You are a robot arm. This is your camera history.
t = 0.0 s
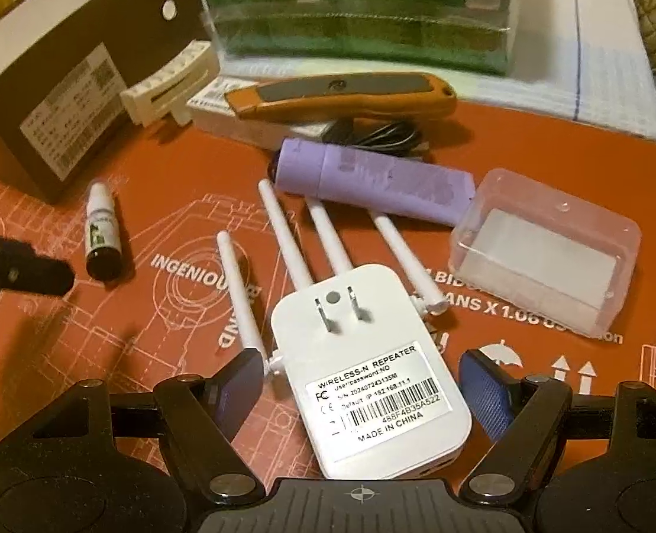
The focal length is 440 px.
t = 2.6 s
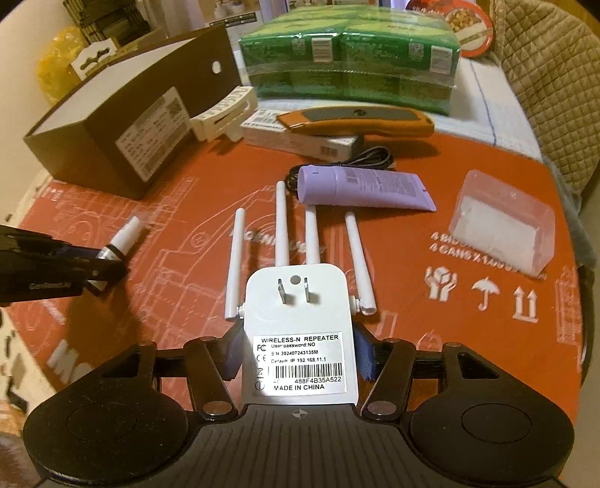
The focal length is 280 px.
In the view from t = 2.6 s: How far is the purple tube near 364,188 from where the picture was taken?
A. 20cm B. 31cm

A

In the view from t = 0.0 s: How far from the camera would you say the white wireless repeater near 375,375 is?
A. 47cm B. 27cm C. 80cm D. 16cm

D

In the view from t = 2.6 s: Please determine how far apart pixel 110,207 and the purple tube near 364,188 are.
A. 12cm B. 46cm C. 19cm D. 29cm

D

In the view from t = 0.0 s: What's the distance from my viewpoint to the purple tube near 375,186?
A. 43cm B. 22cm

B

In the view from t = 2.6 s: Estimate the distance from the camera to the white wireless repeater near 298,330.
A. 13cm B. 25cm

A

